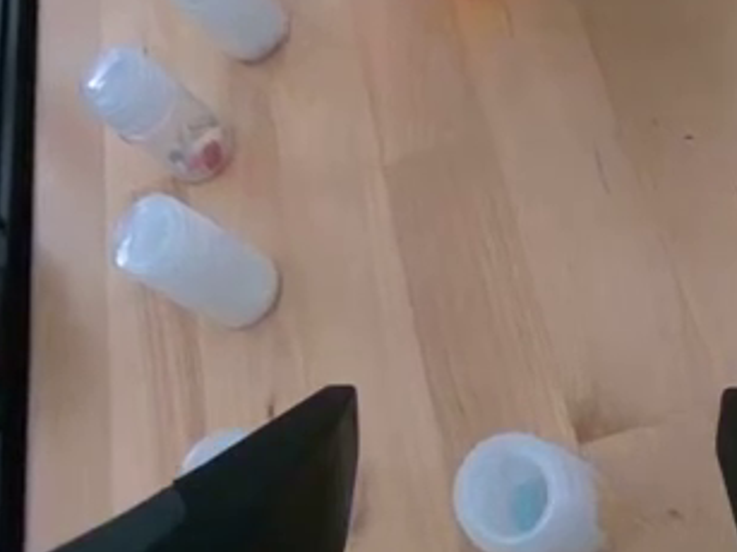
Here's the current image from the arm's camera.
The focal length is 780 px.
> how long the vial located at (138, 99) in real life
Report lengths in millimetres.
67
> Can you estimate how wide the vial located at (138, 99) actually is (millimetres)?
29
